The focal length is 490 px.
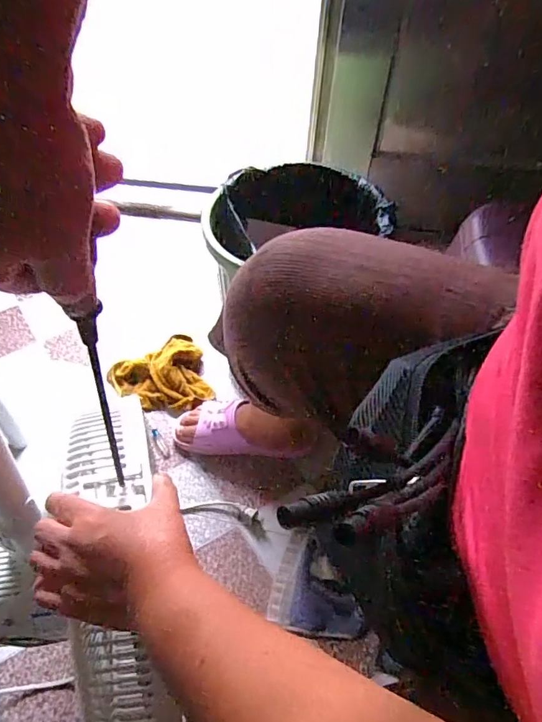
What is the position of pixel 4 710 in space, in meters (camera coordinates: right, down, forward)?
(-0.357, 0.468, 0.559)

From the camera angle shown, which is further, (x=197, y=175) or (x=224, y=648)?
(x=197, y=175)

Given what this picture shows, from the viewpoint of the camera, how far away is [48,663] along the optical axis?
603 mm

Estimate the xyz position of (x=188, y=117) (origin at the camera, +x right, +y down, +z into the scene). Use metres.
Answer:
(-0.193, -0.525, 1.154)

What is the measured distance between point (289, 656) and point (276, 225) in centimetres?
71.1

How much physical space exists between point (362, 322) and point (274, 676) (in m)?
0.29

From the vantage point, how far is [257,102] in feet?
3.82

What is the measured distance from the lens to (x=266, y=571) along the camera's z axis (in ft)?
2.33

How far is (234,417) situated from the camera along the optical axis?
2.654 feet

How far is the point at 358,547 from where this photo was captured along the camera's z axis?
2.414 feet

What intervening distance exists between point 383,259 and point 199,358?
1.863 feet

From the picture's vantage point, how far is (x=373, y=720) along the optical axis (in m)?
0.19

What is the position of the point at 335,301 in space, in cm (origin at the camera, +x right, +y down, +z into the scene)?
(5.1, -4.5, 42.6)

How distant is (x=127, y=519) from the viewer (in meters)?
0.33

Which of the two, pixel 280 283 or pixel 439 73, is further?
pixel 439 73

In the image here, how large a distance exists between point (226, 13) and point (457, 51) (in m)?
0.43

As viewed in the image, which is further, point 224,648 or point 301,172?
point 301,172

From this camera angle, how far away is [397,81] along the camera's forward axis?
1.10m

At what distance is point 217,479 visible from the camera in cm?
80.2

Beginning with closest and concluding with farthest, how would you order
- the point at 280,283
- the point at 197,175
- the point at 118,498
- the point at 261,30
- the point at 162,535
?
the point at 162,535 → the point at 118,498 → the point at 280,283 → the point at 261,30 → the point at 197,175

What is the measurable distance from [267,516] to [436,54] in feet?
2.98

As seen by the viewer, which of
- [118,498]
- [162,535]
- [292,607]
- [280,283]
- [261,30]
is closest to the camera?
[162,535]

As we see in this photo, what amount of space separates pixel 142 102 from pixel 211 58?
17.5cm
